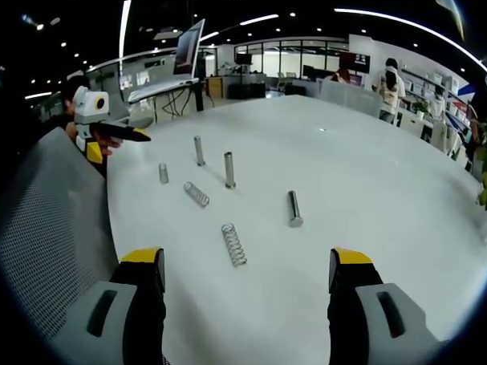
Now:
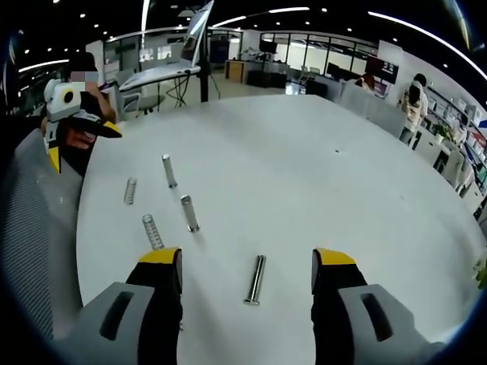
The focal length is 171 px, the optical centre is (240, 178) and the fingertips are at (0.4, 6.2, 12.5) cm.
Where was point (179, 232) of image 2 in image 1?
[218, 192]
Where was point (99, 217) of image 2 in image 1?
[136, 198]
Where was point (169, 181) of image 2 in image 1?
[198, 160]
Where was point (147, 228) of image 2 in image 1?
[190, 193]
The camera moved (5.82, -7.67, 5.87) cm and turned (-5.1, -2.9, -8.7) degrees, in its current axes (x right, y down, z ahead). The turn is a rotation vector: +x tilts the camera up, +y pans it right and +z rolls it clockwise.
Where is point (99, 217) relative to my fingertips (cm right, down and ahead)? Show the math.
Match in image 1: (136, 198)
Lens distortion: too large to triangulate
Estimated depth ≈ 19.8 cm
Right of the camera ≈ -22.7 cm
Down from the camera ≈ 6.3 cm
Offset = (right, down, depth) − fingertips = (-22.7, 6.3, 19.8) − (0.4, 6.2, 12.5) = (-23.1, 0.1, 7.3) cm
Between the fingers? no
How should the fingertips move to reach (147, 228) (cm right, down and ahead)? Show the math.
Match in image 1: (190, 193)
Lens distortion: too large to triangulate
Estimated depth ≈ 19.9 cm
Right of the camera ≈ -12.6 cm
Down from the camera ≈ 6.7 cm
Offset = (right, down, depth) − fingertips = (-12.6, 6.7, 19.9) − (0.4, 6.2, 12.5) = (-13.0, 0.5, 7.4) cm
Between the fingers? no
